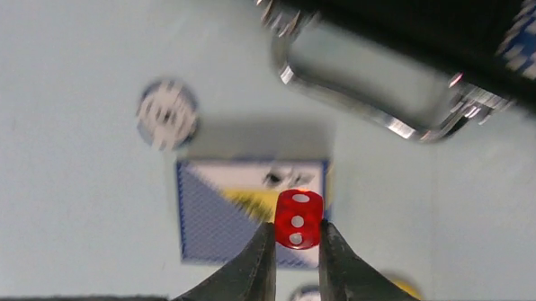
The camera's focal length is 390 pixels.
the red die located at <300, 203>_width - 1.6 centimeters
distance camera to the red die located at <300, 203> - 14.3 centimeters
